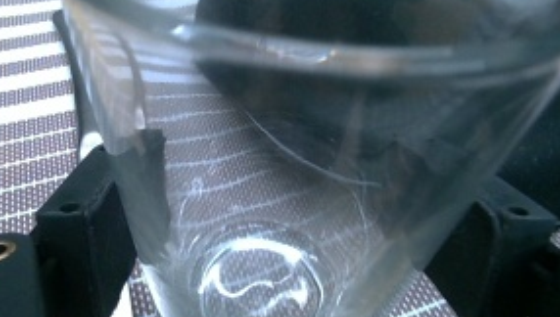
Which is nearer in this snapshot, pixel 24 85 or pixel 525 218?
pixel 525 218

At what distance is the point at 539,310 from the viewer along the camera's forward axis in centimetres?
7.4

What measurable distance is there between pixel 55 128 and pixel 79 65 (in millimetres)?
36

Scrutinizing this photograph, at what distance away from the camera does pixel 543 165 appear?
174 millimetres

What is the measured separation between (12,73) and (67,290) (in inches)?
6.45

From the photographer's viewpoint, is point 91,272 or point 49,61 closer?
point 91,272

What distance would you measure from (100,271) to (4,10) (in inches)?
8.80

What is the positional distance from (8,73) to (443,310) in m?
0.206

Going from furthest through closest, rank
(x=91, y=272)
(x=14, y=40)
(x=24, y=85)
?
(x=14, y=40)
(x=24, y=85)
(x=91, y=272)

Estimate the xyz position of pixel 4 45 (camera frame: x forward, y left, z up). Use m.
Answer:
(0.201, 0.142, 0.058)

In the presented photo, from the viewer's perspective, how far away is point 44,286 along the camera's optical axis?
63mm

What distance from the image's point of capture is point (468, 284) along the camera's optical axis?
0.082m

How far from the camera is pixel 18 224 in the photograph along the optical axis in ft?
0.450

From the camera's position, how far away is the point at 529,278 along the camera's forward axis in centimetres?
7.6

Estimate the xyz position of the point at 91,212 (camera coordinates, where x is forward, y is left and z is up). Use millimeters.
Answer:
(67, 31, -9)

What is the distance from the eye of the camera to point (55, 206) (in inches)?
2.67

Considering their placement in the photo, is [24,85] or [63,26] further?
[63,26]

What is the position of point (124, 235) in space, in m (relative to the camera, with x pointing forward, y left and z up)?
(0.081, 0.030, -0.015)

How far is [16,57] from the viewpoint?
0.644 ft

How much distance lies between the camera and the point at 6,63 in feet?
0.632

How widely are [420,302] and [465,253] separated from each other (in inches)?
2.55

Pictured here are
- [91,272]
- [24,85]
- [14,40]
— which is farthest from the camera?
[14,40]
